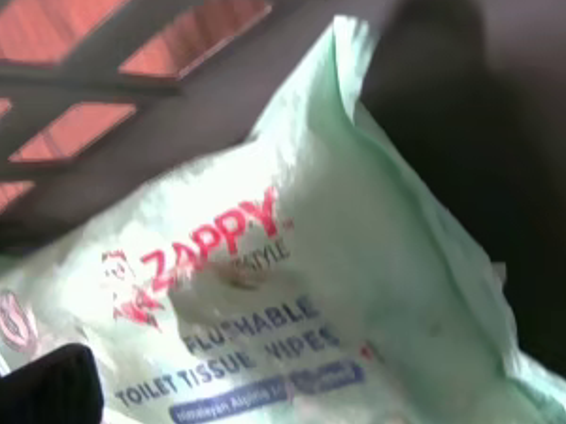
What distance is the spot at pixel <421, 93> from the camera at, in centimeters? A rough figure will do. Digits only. 10
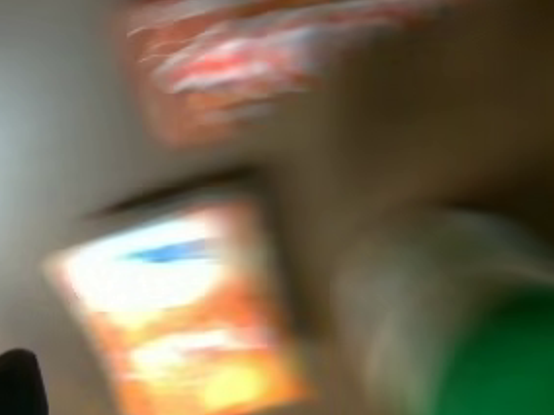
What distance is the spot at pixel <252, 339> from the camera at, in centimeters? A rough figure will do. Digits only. 24
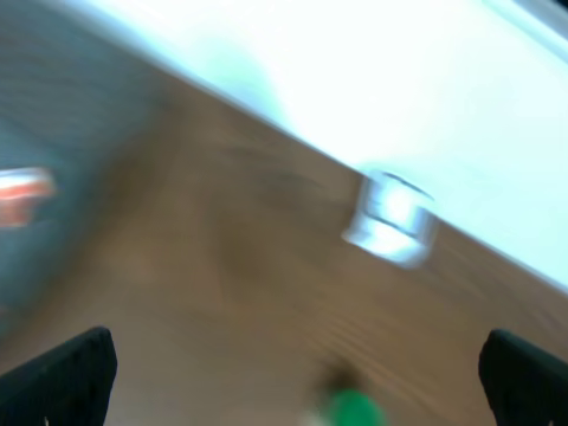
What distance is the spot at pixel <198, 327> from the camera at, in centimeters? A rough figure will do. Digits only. 52
